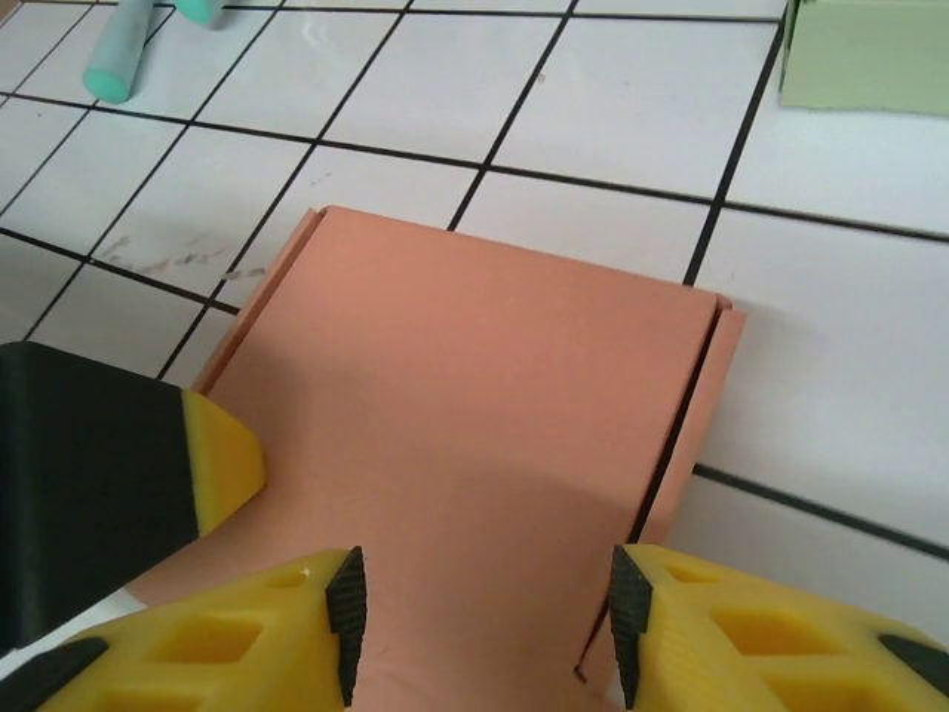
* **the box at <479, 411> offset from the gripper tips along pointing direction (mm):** 72
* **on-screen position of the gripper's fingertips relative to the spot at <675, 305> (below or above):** below
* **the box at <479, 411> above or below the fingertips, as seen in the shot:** above
